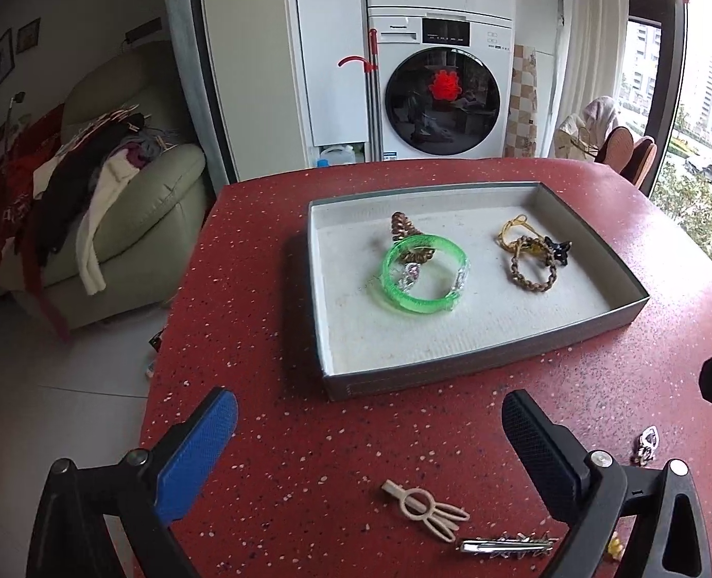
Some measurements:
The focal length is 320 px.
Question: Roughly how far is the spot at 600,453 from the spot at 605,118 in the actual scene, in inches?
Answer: Best guess: 47.8 in.

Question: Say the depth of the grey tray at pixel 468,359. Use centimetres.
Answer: The camera is 18.9 cm from the grey tray at pixel 468,359.

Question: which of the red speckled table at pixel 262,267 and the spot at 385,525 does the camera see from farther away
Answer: Probably the red speckled table at pixel 262,267.

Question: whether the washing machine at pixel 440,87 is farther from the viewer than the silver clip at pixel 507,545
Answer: Yes

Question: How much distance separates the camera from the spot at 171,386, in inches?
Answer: 8.7 in from the camera.

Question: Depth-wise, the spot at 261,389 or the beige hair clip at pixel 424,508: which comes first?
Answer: The beige hair clip at pixel 424,508 is closest.

